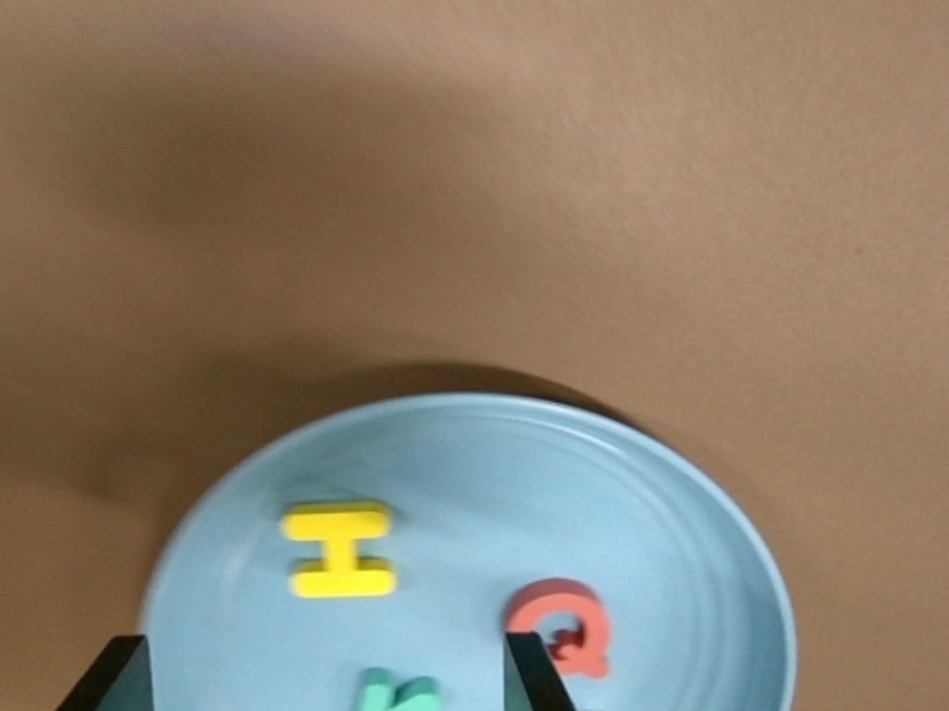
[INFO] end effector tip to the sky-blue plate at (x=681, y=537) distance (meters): 0.122
